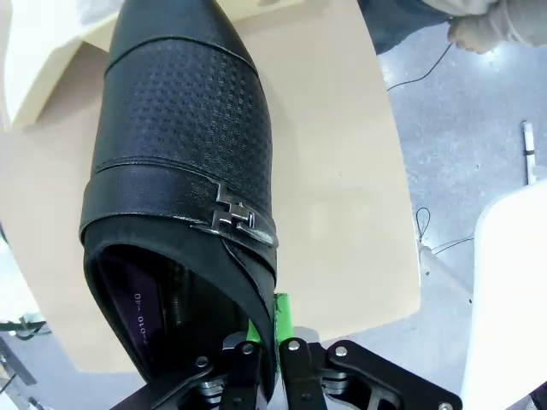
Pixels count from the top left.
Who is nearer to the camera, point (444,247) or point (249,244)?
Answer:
point (249,244)
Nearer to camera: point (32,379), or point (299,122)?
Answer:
point (299,122)
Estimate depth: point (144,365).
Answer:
11.2cm
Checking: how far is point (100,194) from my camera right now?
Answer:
9.5cm
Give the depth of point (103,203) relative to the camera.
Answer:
9.3cm
